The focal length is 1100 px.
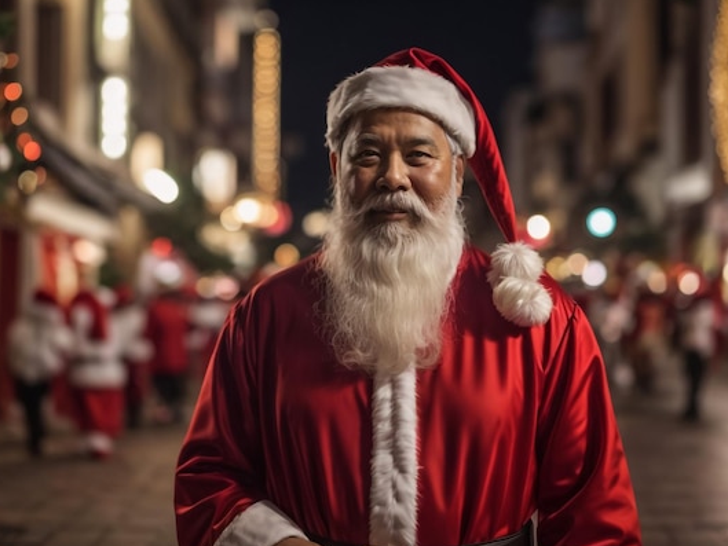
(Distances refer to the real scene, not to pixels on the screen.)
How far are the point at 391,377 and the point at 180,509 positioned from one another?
643mm

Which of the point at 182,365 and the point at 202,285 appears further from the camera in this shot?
the point at 202,285

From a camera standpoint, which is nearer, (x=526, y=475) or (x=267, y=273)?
(x=526, y=475)

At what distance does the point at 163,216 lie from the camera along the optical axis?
27.8 meters

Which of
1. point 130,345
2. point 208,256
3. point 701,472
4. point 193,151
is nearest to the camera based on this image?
point 701,472

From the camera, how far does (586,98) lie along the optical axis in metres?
63.8

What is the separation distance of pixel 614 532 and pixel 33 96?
1763 centimetres

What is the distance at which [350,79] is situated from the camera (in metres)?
2.94

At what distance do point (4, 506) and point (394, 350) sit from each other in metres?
6.50

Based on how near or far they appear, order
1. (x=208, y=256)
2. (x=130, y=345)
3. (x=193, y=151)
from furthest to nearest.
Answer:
(x=193, y=151)
(x=208, y=256)
(x=130, y=345)

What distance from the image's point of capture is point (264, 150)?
65744mm

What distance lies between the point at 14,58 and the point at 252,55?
58.7 metres

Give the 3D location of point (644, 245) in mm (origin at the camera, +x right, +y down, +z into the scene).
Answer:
(9506, -932, 37194)

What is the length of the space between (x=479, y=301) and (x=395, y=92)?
58cm

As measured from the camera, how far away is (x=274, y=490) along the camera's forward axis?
2754mm

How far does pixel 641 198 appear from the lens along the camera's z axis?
45.6m

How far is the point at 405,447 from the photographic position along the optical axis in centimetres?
260

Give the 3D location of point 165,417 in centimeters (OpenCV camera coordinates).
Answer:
(-272, 198, 1508)

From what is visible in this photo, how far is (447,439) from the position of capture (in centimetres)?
263

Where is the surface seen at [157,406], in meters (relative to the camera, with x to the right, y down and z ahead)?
(-3.22, 2.09, 17.17)

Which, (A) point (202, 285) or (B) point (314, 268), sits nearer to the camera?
(B) point (314, 268)

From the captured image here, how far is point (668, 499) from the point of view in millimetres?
8523

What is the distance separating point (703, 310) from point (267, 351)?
12923 mm
